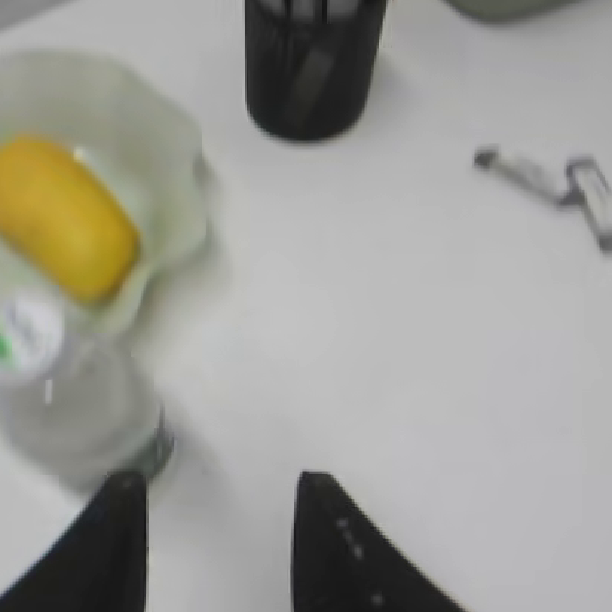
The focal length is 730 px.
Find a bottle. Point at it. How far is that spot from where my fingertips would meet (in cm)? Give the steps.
Where the fingertips would meet: pixel (218, 545), depth ≈ 12.0 cm
Bottle: pixel (75, 404), depth ≈ 24.8 cm
Ahead = object depth - fingertip depth = 24.8 - 12.0 = 12.8 cm
Right of the fingertips ≈ -4.6 cm
Down from the fingertips ≈ -1.0 cm
Straight-line distance = √(ahead² + right² + down²) = √(12.8² + (-4.6)² + (-1.0)²) = 13.6 cm
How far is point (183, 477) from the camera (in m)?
0.367
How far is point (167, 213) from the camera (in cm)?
40.2
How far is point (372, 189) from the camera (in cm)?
43.7
